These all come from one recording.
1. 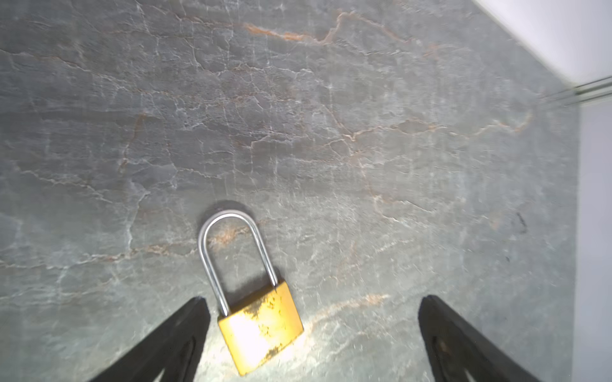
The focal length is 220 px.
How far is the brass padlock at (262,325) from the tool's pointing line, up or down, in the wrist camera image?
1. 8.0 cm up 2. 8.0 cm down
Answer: 2
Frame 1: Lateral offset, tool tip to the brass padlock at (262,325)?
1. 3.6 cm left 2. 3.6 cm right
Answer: 1
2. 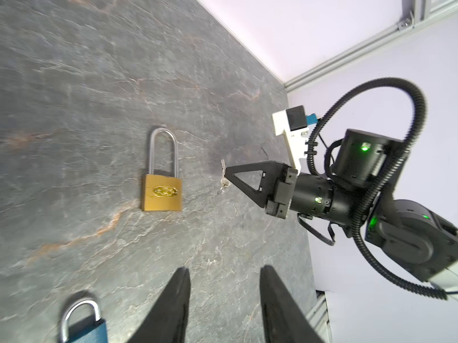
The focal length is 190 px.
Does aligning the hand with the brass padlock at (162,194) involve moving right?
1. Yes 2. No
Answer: 2
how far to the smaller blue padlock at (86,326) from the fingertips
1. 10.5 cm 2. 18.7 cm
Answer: 2
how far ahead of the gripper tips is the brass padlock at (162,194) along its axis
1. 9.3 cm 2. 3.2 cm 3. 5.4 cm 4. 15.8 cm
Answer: 4
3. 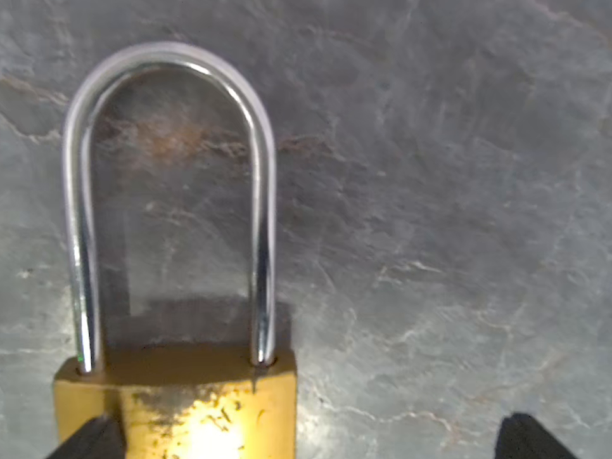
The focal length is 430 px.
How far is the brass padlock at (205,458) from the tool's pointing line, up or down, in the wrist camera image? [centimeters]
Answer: 0.9 cm down
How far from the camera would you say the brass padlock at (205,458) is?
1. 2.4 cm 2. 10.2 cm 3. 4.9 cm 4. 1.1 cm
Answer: 2
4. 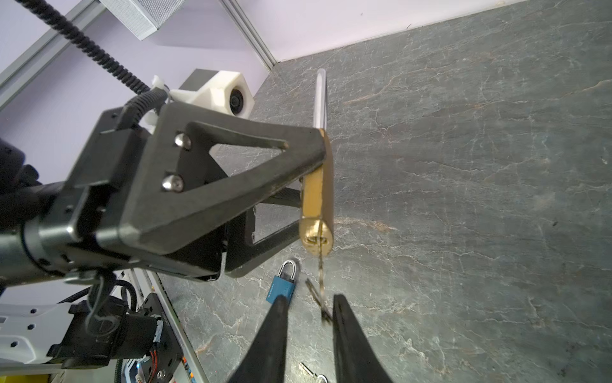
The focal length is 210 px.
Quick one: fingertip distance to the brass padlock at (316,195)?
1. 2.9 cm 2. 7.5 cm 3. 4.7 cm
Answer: 3
